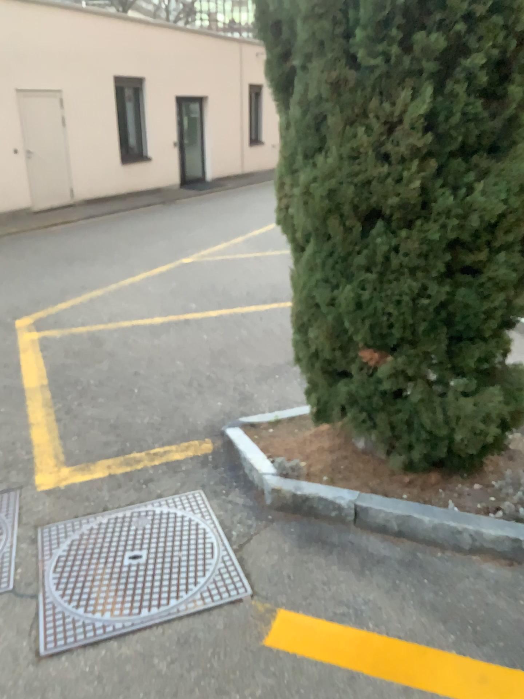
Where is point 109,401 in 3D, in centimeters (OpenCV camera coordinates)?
(-89, 35, 344)

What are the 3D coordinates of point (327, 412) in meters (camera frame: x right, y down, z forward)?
(0.27, 0.29, 2.39)

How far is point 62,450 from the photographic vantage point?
2904 mm

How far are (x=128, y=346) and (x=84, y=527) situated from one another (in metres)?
2.12

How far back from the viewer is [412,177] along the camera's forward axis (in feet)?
6.05

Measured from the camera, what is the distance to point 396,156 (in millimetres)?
1834

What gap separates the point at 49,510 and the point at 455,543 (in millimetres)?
1613

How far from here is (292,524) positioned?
2289 millimetres

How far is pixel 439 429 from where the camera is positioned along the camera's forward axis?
7.40ft

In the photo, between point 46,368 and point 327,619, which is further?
point 46,368

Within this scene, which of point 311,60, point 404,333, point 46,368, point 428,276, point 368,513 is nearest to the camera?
point 311,60

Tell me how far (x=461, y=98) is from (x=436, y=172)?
0.75ft

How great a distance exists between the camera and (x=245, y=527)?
230 centimetres

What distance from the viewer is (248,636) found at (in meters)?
1.80

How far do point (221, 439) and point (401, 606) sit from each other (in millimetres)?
1310

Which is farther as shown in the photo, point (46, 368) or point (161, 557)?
point (46, 368)

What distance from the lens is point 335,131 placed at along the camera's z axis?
185 cm

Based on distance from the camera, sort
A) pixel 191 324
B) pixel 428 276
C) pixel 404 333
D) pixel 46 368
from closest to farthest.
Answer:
pixel 428 276
pixel 404 333
pixel 46 368
pixel 191 324

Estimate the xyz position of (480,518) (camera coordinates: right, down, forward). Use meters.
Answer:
(0.79, 0.64, 2.13)

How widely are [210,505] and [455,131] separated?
1.69 metres

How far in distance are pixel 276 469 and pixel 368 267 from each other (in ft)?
3.26

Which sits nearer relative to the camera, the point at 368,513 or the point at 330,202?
the point at 330,202

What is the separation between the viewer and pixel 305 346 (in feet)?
7.78
